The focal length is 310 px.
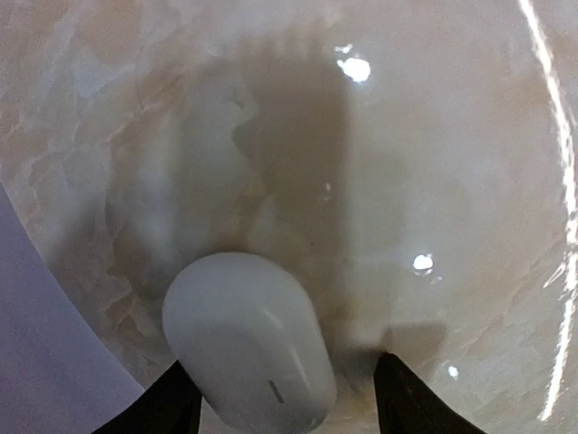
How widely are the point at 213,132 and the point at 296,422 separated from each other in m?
0.08

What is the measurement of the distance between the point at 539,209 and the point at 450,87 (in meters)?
0.05

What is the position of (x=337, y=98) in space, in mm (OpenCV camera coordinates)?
(11, -27, 68)

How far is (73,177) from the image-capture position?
8.1 cm

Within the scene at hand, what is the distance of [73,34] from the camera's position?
0.07 m

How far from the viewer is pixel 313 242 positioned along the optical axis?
8.1 centimetres

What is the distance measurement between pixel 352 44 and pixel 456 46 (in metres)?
0.03

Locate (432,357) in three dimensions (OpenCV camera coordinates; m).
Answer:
(0.050, 0.049, 0.093)

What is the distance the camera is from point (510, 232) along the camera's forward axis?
75 mm

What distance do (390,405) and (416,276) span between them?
42mm

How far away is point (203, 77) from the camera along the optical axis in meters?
0.07

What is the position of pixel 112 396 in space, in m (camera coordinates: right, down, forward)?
(-0.091, 0.093, 0.125)

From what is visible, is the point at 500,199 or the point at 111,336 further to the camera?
the point at 111,336

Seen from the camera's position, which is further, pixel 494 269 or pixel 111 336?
pixel 111 336

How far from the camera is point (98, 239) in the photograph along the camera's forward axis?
0.09 m

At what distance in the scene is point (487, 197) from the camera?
0.07m

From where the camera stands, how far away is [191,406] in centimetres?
8.6

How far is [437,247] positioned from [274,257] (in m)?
0.04

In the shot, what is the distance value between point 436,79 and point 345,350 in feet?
0.28

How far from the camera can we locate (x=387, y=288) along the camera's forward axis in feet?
0.28
